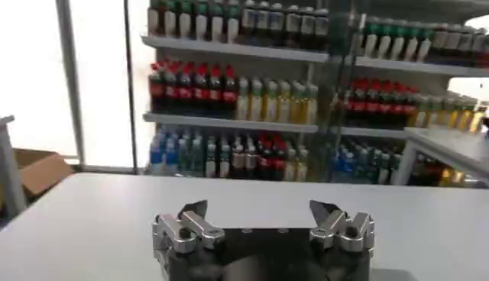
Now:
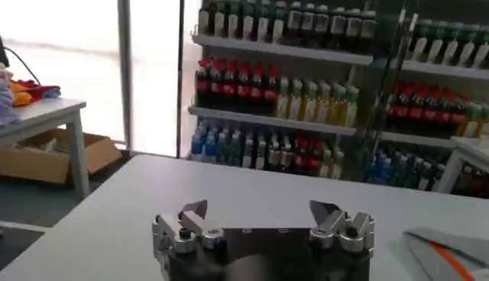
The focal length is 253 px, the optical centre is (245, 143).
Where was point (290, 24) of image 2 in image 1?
[245, 22]
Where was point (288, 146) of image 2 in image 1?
[252, 149]
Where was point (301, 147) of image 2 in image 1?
[265, 148]
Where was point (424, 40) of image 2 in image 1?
[374, 37]
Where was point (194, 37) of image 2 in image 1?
[144, 38]
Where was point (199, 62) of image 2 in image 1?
[152, 65]
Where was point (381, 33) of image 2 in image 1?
[334, 31]
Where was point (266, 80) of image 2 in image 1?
[224, 81]
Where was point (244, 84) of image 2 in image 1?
[201, 86]
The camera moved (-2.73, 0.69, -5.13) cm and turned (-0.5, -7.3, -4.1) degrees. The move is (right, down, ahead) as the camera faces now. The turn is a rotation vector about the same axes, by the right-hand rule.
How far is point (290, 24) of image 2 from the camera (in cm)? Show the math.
Same point in image 1: (245, 22)
Lens distortion: small
Without the rotation = (245, 22) rotated by (0.5, 7.3, 4.1) degrees = (286, 19)
Shift in y = 19 − 24 = -5 px, too small to triangulate
Estimated depth ≈ 121.3 cm
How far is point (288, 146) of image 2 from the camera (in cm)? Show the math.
Same point in image 1: (252, 149)
Lens distortion: small
Without the rotation = (252, 149) rotated by (0.5, 7.3, 4.1) degrees = (284, 149)
Shift in x = 284 − 288 = -4 px, too small to triangulate
Estimated depth ≈ 138.7 cm
